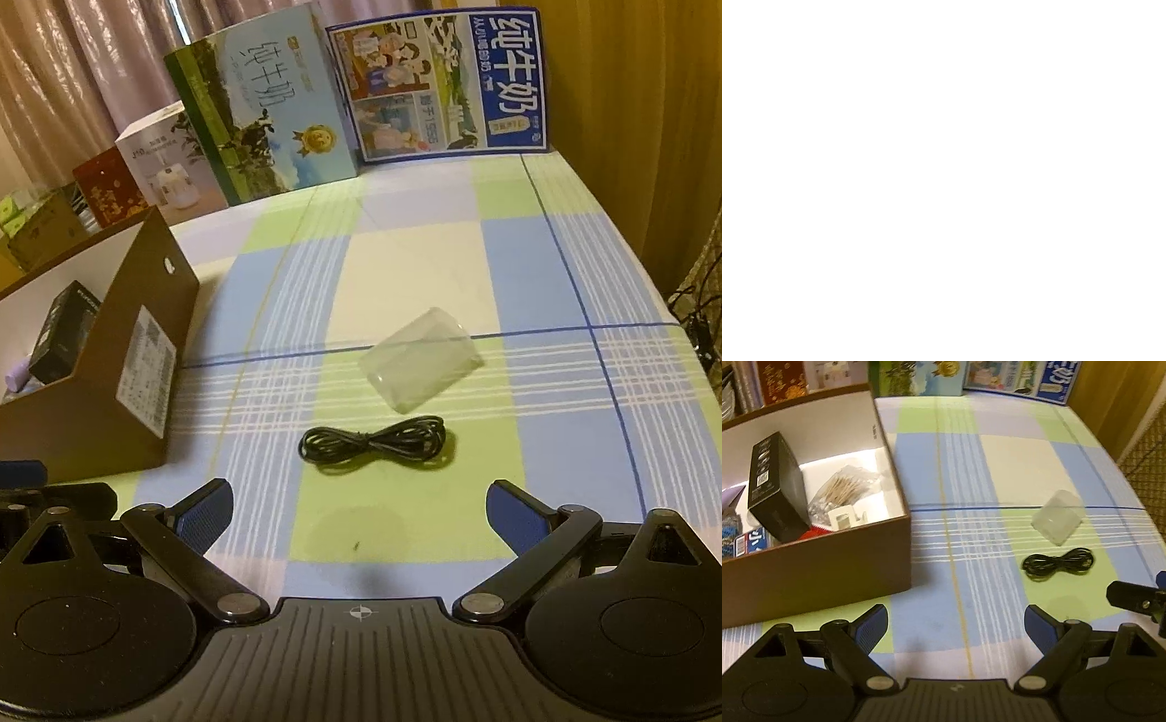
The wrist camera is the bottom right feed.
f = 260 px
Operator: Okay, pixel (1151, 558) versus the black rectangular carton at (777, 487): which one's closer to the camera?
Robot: The black rectangular carton at (777, 487), by the look of it.
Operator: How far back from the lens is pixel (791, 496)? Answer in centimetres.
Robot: Pixel (791, 496) sits about 24.9 centimetres away.
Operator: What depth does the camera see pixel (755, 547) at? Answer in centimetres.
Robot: Pixel (755, 547) sits about 23.3 centimetres away.
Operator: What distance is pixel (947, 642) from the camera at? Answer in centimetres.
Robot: Pixel (947, 642) sits about 23.5 centimetres away.
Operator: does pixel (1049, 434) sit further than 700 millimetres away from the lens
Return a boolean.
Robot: false
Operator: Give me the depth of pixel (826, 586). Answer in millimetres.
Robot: 203 millimetres or so.
